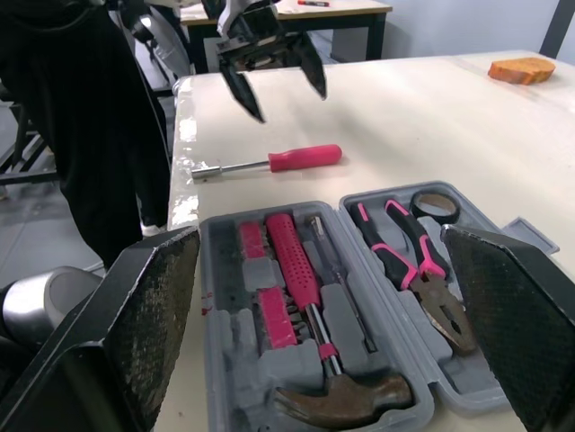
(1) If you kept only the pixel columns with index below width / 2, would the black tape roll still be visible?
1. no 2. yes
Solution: 1
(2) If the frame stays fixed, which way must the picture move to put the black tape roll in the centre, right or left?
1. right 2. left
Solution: 2
